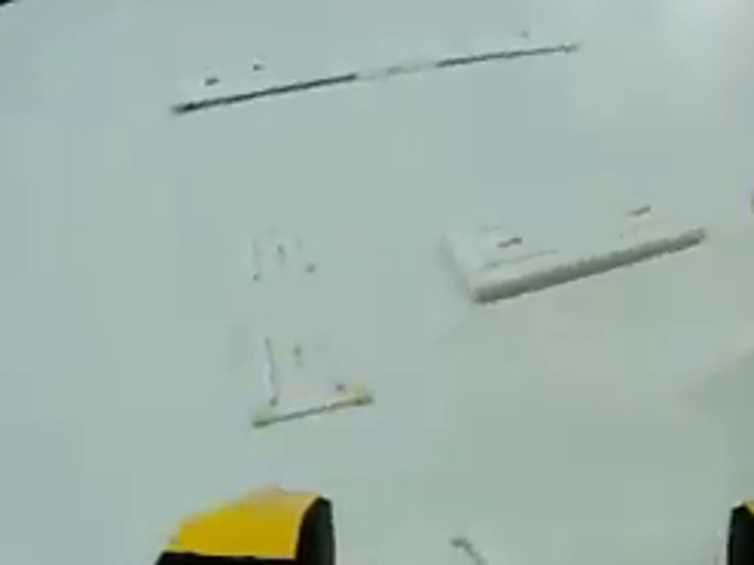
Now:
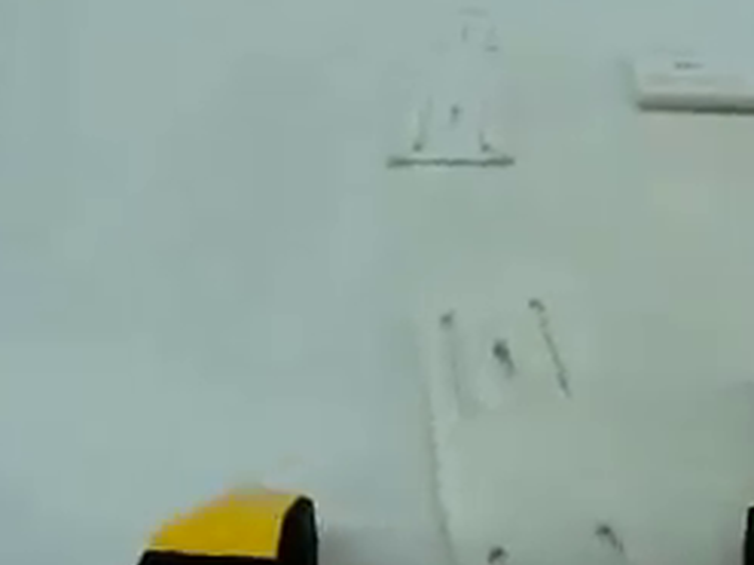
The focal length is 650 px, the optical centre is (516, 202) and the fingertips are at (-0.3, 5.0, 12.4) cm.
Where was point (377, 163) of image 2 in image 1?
[237, 426]
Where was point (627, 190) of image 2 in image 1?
[494, 397]
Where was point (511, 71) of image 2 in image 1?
[335, 292]
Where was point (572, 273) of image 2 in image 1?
[477, 499]
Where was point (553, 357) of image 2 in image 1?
out of view
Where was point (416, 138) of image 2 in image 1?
[270, 392]
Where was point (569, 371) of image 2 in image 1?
out of view
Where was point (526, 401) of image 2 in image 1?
out of view
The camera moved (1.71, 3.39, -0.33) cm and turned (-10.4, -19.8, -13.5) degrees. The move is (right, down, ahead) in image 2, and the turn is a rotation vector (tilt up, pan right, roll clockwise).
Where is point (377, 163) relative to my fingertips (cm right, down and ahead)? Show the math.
In image 1: (237, 426)
Lens distortion: too large to triangulate
Estimated depth ≈ 21.4 cm
Right of the camera = (x - centre x) · depth / focal length = (377 - 516) · 21.4 / 650 = -4.6 cm
Down from the camera = (y - centre y) · depth / focal length = (163 - 202) · 21.4 / 650 = -1.3 cm
From the fingertips = (right, down, depth) - fingertips = (-4.6, -1.3, 21.4) - (-0.3, 5.0, 12.4) = (-4.3, -6.3, 9.0) cm
If I closed now, would that point be between the fingertips? no
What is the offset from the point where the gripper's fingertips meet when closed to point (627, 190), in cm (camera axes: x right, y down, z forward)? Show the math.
In image 1: (494, 397)
Lens distortion: small
Without the rotation = (494, 397) rotated by (10.4, 19.8, 13.5) degrees = (688, 295)
Parallax in y = 295 - 190 = 105 px
Pixels from centre = 295 - 202 = 93 px
Depth = (focal length · move down - pixels from centre · move ahead) / parallax = (650 · 3.39 - 93 · (-0.33)) / 105 = (2203.5 - (-30.69)) / 105 = 2234.19 / 105 = 21.3 cm
Right of the camera = (x - centre x) · depth / focal length = (627 - 516) · 21.3 / 650 = 3.6 cm
Down from the camera = (y - centre y) · depth / focal length = (190 - 202) · 21.3 / 650 = -0.4 cm
From the fingertips = (right, down, depth) - fingertips = (3.6, -0.4, 21.3) - (-0.3, 5.0, 12.4) = (3.9, -5.4, 8.9) cm
If I closed now, would that point be between the fingertips? no
